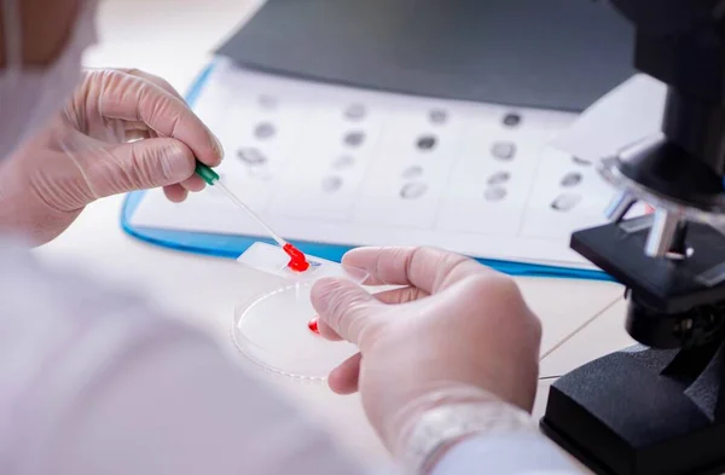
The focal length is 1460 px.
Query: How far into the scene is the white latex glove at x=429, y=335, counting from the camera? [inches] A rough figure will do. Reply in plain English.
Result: In this image, the depth of the white latex glove at x=429, y=335 is roughly 27 in.
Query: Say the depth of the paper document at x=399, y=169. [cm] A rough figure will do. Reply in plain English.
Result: Looking through the camera, the paper document at x=399, y=169 is about 95 cm away.
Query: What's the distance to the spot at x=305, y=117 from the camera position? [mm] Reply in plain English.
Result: The spot at x=305, y=117 lies at roughly 1022 mm from the camera.
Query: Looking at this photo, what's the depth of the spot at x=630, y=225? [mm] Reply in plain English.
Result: The distance between the lens and the spot at x=630, y=225 is 717 mm.
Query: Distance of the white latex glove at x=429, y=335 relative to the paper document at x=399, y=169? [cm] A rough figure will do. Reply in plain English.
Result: Going straight from the paper document at x=399, y=169 to the white latex glove at x=429, y=335 covers 29 cm.
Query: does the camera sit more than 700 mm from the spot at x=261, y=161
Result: yes
